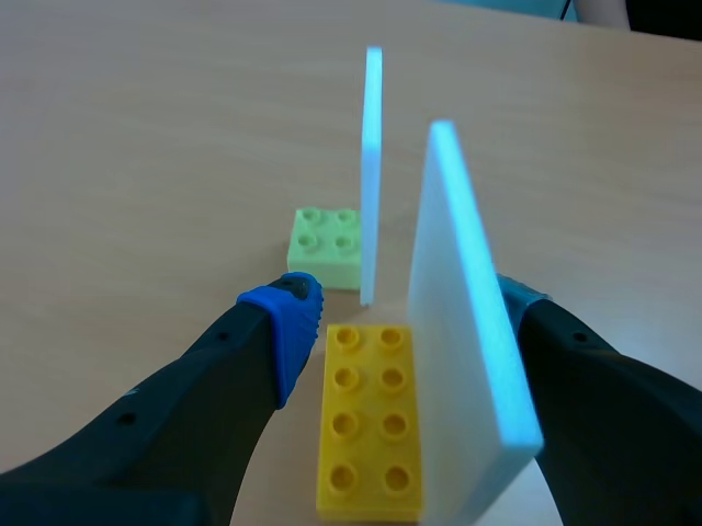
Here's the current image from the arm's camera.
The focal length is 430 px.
Query: Give the depth of the yellow brick near (368, 421) relative to the camera. Tell me briefly.
Result: About 5.0 inches from the camera.
Query: How much farther off is the green brick near (326, 247) than the back card near (372, 163)? Tell me briefly.
Result: Roughly 2.4 inches farther from the camera.
Query: Give me the range from the camera to the spot at pixel (278, 418). Answer in a sentence.
Result: The depth is 6.3 inches.
Query: Which is nearer in depth, the spot at pixel (76, 476) or the spot at pixel (682, 349)? Tell me briefly.
Result: Should be the spot at pixel (76, 476).
Query: Give the range difference of the spot at pixel (296, 124) relative to the spot at pixel (143, 270). Tell me briefly.
Result: Something like 3.2 inches.
Query: Is the spot at pixel (593, 236) nearer the camera than the spot at pixel (211, 490) is? Return a boolean.
Result: False
